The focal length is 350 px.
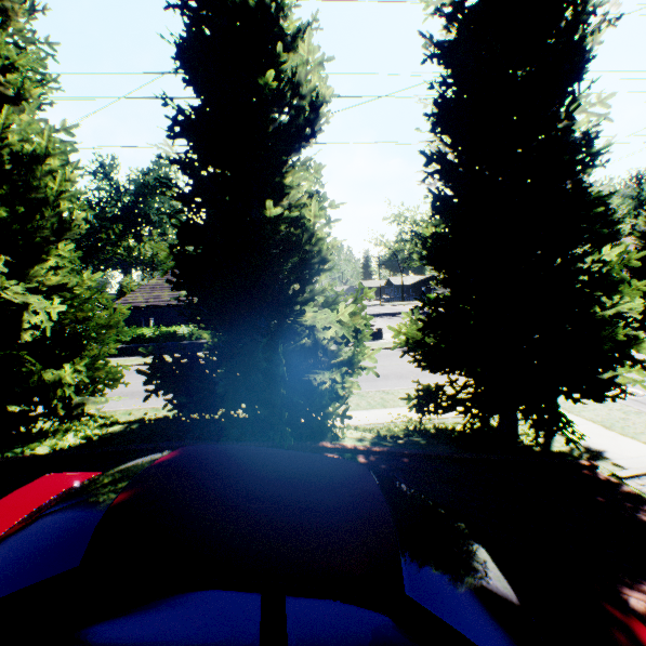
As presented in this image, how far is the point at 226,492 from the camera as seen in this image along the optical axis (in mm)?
2194

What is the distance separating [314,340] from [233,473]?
14.7 feet

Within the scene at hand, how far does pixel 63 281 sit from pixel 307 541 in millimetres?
7973

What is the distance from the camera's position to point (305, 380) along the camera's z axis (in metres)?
7.12

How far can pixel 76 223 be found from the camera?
308 inches

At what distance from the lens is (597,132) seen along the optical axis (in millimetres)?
6732

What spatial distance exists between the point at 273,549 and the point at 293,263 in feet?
22.4

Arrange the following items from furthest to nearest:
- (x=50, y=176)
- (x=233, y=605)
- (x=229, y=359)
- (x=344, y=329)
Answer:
(x=50, y=176), (x=344, y=329), (x=229, y=359), (x=233, y=605)

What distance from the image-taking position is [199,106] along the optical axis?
577 cm

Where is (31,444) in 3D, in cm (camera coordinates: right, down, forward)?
(-498, 208, 599)

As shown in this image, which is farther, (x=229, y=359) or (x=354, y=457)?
(x=354, y=457)

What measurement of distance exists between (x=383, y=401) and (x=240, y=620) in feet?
33.8

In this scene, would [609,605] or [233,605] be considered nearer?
[233,605]

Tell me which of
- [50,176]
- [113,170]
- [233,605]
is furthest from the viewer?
[113,170]

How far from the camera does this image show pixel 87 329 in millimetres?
8119

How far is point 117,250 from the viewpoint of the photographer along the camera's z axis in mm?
69399

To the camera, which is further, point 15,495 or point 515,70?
point 515,70

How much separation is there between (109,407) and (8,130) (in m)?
9.71

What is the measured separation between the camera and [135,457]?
5.73 m

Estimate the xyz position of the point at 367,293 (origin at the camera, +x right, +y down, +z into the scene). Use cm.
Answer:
(88, -57, 682)

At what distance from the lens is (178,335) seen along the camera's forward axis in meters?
24.8

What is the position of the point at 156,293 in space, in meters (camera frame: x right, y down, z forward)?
(-13.31, -2.32, 27.67)

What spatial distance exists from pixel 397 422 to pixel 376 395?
8.38 ft
